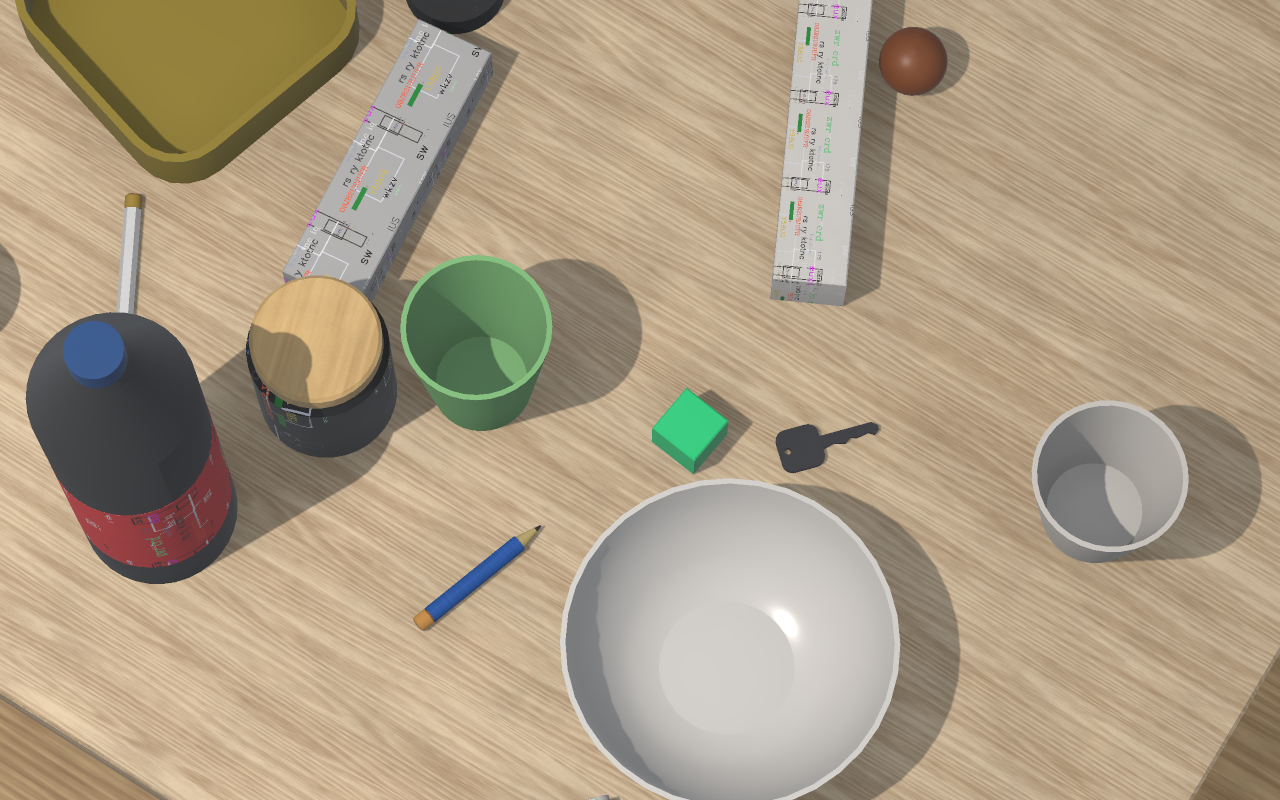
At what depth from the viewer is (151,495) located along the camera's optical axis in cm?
210.2

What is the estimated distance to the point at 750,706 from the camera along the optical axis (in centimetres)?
225.7

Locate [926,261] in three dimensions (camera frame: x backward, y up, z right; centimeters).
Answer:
(-233.5, 8.0, 16.5)

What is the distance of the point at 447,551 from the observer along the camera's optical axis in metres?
2.285

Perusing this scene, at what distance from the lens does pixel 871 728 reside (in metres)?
2.191

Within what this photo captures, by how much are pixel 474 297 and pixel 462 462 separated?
9.9cm

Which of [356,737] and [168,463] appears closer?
[168,463]

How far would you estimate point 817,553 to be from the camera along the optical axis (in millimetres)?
2251

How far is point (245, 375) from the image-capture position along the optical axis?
2312mm

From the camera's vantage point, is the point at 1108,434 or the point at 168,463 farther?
the point at 1108,434

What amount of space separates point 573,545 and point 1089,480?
295mm

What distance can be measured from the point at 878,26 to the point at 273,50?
0.354 metres

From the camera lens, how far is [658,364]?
7.599ft

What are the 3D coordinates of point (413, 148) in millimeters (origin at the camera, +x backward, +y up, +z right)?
(-2312, 144, -129)

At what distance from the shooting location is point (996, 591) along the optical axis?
228.1cm

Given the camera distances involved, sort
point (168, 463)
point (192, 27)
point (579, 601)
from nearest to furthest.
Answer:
point (168, 463)
point (579, 601)
point (192, 27)

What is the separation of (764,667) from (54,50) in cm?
54.0
